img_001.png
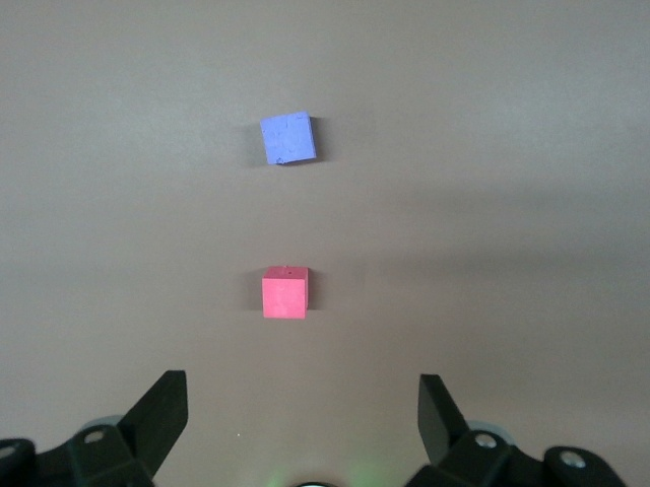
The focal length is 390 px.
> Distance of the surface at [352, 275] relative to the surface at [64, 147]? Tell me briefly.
Somewhere around 0.464 meters.
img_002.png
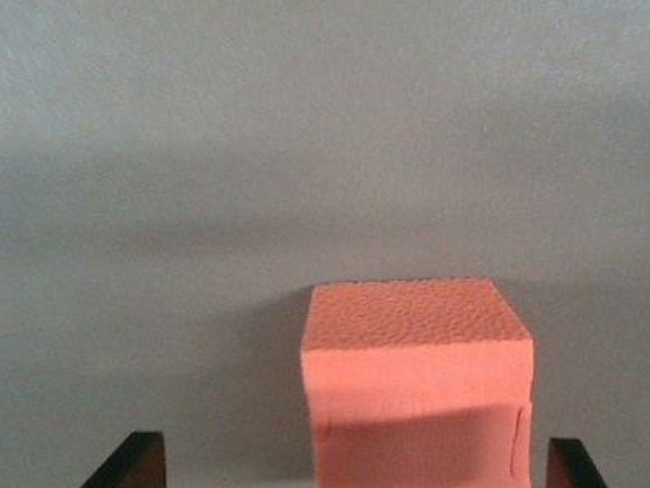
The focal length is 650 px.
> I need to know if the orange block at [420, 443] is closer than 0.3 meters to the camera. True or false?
true
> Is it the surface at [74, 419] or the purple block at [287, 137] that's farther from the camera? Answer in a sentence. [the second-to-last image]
The surface at [74, 419] is further away.
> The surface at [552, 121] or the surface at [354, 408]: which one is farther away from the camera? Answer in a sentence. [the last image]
The more distant is the surface at [552, 121].
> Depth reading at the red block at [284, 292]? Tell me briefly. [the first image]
0.554 meters, roughly.
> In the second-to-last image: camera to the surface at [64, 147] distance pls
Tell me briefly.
0.571 meters.
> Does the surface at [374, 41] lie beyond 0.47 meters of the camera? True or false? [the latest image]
false
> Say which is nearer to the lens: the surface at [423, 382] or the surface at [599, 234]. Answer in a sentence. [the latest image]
That's the surface at [423, 382].
